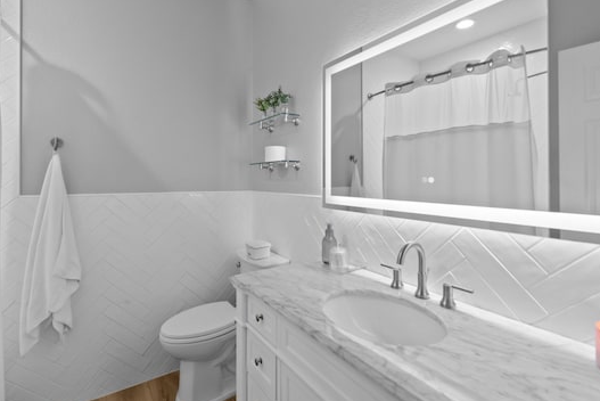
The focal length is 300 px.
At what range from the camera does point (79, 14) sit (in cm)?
172

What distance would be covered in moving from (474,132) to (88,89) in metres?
2.04

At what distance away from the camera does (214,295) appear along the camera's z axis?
7.28 ft

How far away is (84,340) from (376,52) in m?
2.22

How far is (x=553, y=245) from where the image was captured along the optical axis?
814 mm

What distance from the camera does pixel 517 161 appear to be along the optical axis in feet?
2.85

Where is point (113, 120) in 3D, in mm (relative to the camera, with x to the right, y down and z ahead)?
(-1157, -500, 1839)

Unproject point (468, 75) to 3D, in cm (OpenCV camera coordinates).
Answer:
(55, -41, 97)

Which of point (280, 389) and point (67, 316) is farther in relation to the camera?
point (67, 316)

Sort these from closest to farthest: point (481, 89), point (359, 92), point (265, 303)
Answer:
1. point (481, 89)
2. point (265, 303)
3. point (359, 92)

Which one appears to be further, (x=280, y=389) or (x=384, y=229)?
(x=384, y=229)

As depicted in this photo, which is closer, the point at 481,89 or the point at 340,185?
the point at 481,89

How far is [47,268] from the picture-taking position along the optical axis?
1.58m

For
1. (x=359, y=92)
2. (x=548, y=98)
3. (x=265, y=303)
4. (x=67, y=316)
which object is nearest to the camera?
(x=548, y=98)

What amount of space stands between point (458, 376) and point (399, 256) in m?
0.40

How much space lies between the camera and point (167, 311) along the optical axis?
2047 millimetres

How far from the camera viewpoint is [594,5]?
72cm

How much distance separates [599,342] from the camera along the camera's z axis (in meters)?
0.67

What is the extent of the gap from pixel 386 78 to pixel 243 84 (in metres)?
1.37

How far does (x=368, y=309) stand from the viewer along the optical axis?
3.66 feet

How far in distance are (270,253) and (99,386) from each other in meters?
1.27

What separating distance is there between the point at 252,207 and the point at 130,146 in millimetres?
926

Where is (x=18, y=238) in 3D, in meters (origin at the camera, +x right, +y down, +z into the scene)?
(-1.49, 0.20, 1.60)
